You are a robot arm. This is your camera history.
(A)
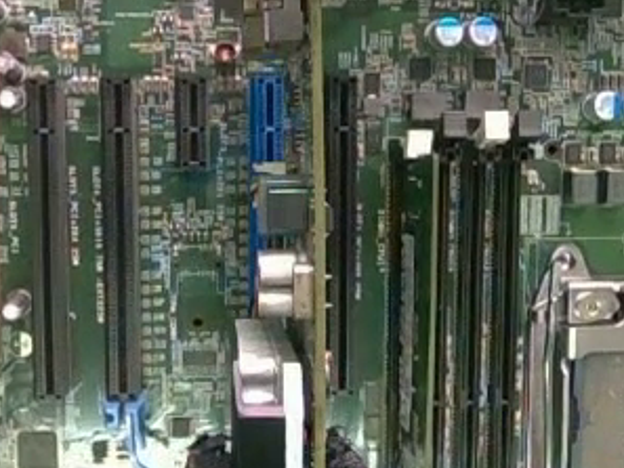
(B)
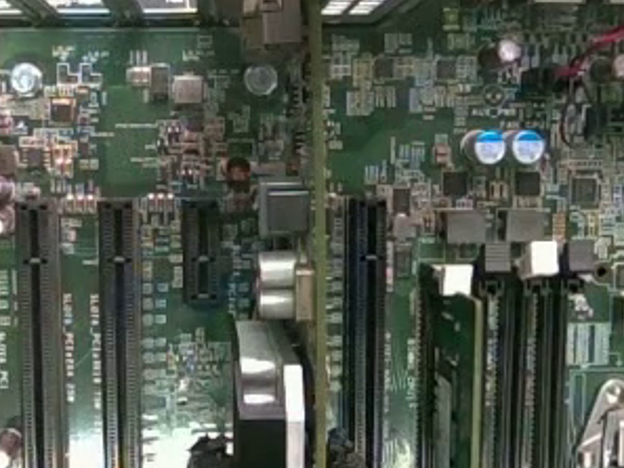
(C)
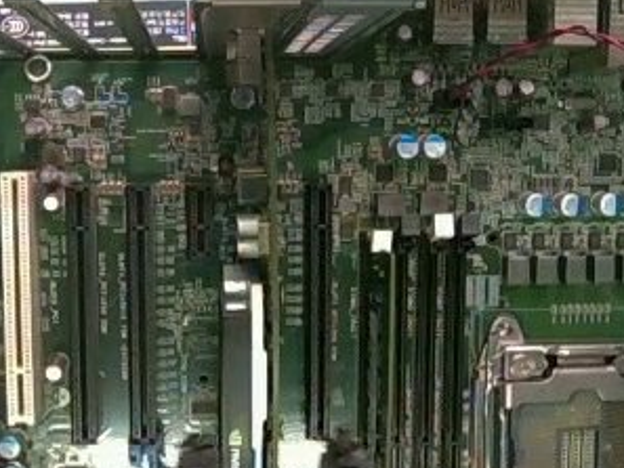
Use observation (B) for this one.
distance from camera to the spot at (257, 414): 5.0 inches
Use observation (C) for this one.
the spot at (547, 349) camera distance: 11.9 inches
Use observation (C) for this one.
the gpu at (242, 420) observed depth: 8.7 inches
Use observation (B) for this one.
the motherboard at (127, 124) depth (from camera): 8.0 inches
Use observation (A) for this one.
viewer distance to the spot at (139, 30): 8.9 inches
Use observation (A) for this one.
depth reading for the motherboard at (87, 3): 8.8 inches
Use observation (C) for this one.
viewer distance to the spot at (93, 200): 10.8 inches
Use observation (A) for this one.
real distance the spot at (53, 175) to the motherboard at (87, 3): 1.9 inches
